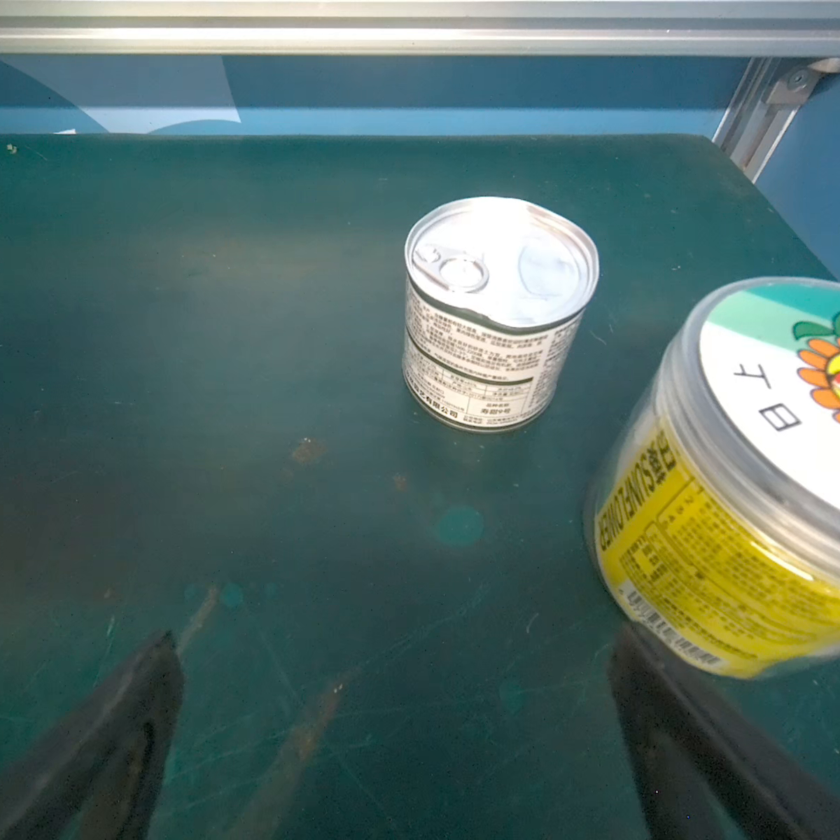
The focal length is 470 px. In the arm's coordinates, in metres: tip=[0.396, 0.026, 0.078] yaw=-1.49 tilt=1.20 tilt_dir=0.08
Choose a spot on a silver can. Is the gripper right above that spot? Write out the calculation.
Silver can: at (503, 264)
Where the gripper would land: (384, 734)
Gap right in the image ≈ 0.047 m
Gap up in the image ≈ 0.141 m
Image right, in the arm's axes = (cos(yaw), sin(yaw)) = (cos(-1.49), sin(-1.49)) = (0.081, -0.997)
Image up, in the arm's axes = (-sin(yaw), cos(yaw)) = (0.997, 0.081)
Move = gap right × image right + gap up × image up = 0.047 × (0.081, -0.997) + 0.141 × (0.997, 0.081) = (0.144, -0.035) m
Target = tip + move = (0.396, 0.026) + (0.144, -0.035) = (0.540, -0.009) m
Distance to move = √(0.144² + (-0.035)²) = 0.148 m
Lined up (within 0.02 m)? 0.148 ≥ 0.02, so no
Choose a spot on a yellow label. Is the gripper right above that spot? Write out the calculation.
Yellow label: at (717, 593)
Where the gripper would land: (384, 734)
Gap right in the image ≈ 0.098 m
Gap up in the image ≈ 0.027 m
Image right, in the arm's axes = (cos(yaw), sin(yaw)) = (cos(-1.49), sin(-1.49)) = (0.081, -0.997)
Image up, in the arm's axes = (-sin(yaw), cos(yaw)) = (0.997, 0.081)
Move = gap right × image right + gap up × image up = 0.098 × (0.081, -0.997) + 0.027 × (0.997, 0.081) = (0.035, -0.096) m
Target = tip + move = (0.396, 0.026) + (0.035, -0.096) = (0.431, -0.070) m
Distance to move = √(0.035² + (-0.096)²) = 0.102 m
Lined up (within 0.02 m)? 0.102 ≥ 0.02, so no
